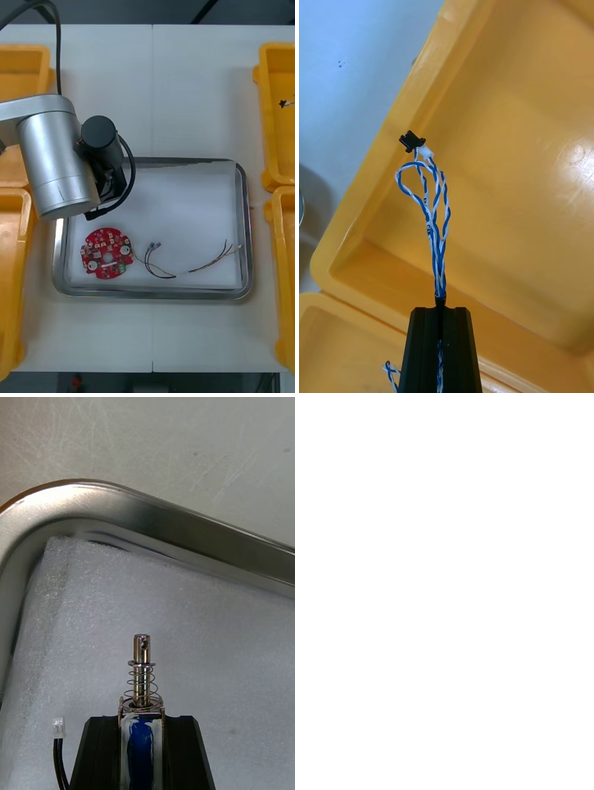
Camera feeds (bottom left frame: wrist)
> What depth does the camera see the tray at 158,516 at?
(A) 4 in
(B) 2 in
A
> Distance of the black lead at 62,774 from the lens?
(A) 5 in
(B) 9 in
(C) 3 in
A
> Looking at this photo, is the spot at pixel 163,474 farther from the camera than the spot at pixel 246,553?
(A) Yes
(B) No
A
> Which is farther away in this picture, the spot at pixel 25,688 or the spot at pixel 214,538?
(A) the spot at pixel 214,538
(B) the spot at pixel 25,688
B
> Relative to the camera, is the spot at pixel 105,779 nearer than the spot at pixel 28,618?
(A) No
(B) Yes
B
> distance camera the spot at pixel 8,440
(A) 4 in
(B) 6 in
A
